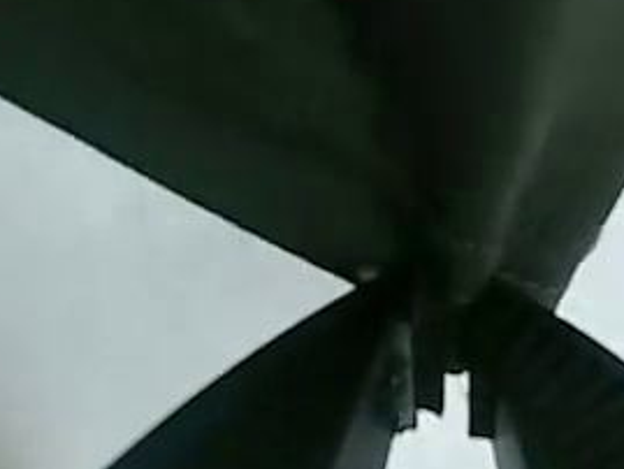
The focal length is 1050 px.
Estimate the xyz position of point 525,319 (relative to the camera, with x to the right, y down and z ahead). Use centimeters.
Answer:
(2.5, 1.0, 12.2)

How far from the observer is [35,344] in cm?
16.7

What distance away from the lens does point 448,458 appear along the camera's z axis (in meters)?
0.17

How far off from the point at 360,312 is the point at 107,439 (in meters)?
0.07

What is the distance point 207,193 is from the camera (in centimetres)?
14.6

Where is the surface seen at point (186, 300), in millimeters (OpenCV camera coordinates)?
(-18, 9, 158)

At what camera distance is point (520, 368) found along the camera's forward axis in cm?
11.3

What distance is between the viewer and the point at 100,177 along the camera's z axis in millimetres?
149

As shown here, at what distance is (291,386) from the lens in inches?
4.25

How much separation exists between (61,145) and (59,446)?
54 millimetres

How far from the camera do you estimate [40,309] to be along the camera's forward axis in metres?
0.16

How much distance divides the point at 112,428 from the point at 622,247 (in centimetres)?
8.4

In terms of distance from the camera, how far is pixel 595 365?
0.364 feet

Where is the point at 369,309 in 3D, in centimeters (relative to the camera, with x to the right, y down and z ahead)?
(0.7, 0.9, 12.2)

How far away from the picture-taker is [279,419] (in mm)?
103
